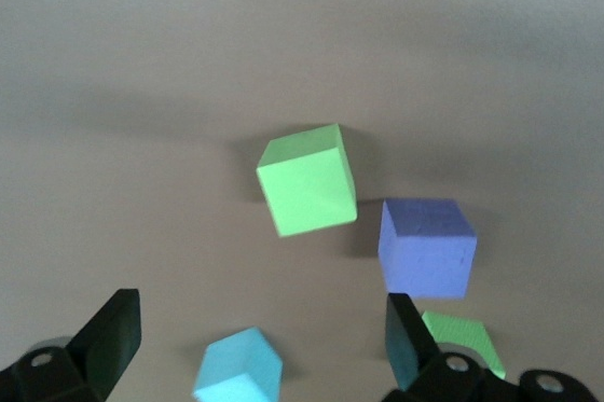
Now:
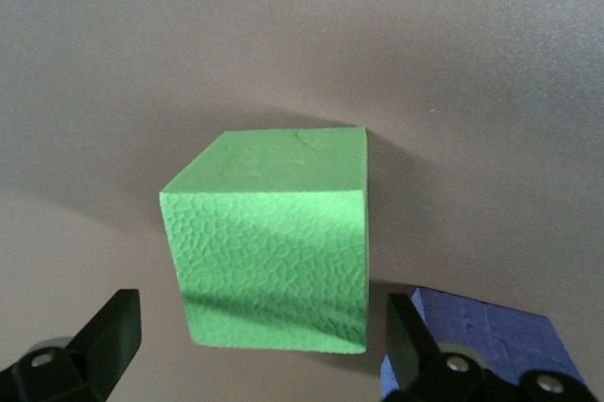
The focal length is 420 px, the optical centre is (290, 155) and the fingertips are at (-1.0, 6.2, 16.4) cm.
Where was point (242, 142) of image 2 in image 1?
[280, 143]
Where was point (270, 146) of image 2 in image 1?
[294, 141]
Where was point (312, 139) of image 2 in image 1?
[312, 134]
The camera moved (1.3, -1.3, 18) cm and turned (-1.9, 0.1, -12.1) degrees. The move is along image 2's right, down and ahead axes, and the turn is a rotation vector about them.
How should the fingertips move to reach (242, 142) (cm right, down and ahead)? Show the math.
Same point in image 1: (280, 143)
Lens distortion: small
Without the rotation = (280, 143) rotated by (1.9, -0.1, 12.1) degrees = (283, 127)
Disparity in x = 283 - 242 = 41 px
Pixels from centre = 283 - 290 = -7 px
Depth = (focal length × move right - pixels from centre × move ahead) / disparity = (420 × 1.3 - (-7) × 18) / 41 = (546 - (-126)) / 41 = 672 / 41 = 16.4 cm
Right of the camera = (x - centre x) × depth / focal length = (242 - 290) × 16.4 / 420 = -1.9 cm
Down from the camera = (y - centre y) × depth / focal length = (142 - 155) × 16.4 / 420 = -0.5 cm
From the fingertips = (right, down, depth) - fingertips = (-1.9, -0.5, 16.4) - (-1.0, 6.2, 16.4) = (-0.9, -6.7, 0.0) cm
Is that point where the fingertips would close? no
